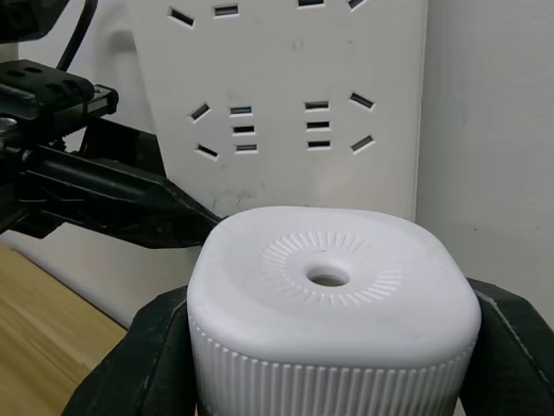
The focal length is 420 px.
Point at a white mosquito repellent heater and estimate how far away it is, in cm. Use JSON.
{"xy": [334, 318], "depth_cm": 7.1}
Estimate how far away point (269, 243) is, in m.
0.094
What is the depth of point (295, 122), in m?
0.123
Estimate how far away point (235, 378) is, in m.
0.069
